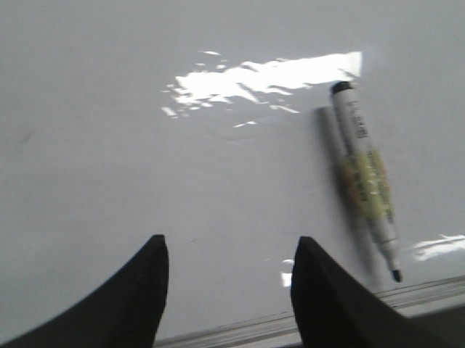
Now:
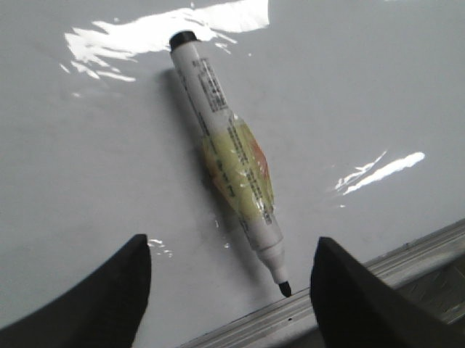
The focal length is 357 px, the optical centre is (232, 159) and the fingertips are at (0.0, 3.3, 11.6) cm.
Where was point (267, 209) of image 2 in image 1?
[390, 212]
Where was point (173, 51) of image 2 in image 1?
[334, 94]
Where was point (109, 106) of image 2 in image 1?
[281, 129]
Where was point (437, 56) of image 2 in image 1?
out of view
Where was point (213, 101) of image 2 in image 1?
[357, 131]
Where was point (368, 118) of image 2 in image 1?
out of view
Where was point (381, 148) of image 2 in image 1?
out of view
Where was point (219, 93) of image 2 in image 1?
[363, 125]
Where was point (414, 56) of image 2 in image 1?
out of view
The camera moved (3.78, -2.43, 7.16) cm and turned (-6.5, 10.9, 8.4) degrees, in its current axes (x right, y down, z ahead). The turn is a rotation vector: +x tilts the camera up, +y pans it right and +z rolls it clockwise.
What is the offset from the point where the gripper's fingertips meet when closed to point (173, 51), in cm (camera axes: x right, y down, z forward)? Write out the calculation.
In image 1: (334, 94)
Lens distortion: small
With the camera's turn undone = (334, 94) rotated by (6.5, -10.9, -8.4) degrees = (252, 45)
Disparity in x = 252 - 173 = 79 px
Pixels from centre = 252 - 232 = 20 px
Depth = (focal length × move right - pixels from centre × move ahead) / disparity = (357 × 3.78 - 20 × 7.16) / 79 = (1349.46 - 143.2) / 79 = 1206.26 / 79 = 15.3 cm
Right of the camera = (x - centre x) × depth / focal length = (173 - 232) × 15.3 / 357 = -2.5 cm
Down from the camera = (y - centre y) × depth / focal length = (51 - 159) × 15.3 / 357 = -4.6 cm
Offset = (right, down, depth) - fingertips = (-2.5, -4.6, 15.3) - (0.0, 3.3, 11.6) = (-2.5, -7.9, 3.7) cm
Between the fingers? no
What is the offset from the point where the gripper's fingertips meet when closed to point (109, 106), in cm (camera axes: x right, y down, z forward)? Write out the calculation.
In image 1: (281, 129)
Lens distortion: small
With the camera's turn undone = (281, 129) rotated by (6.5, -10.9, -8.4) degrees = (205, 86)
Disparity in x = 205 - 109 = 96 px
Pixels from centre = 205 - 232 = -27 px
Depth = (focal length × move right - pixels from centre × move ahead) / disparity = (357 × 3.78 - (-27) × 7.16) / 96 = (1349.46 - (-193.32)) / 96 = 1542.78 / 96 = 16.1 cm
Right of the camera = (x - centre x) × depth / focal length = (109 - 232) × 16.1 / 357 = -5.5 cm
Down from the camera = (y - centre y) × depth / focal length = (106 - 159) × 16.1 / 357 = -2.4 cm
Offset = (right, down, depth) - fingertips = (-5.5, -2.4, 16.1) - (0.0, 3.3, 11.6) = (-5.5, -5.7, 4.5) cm
Between the fingers? no
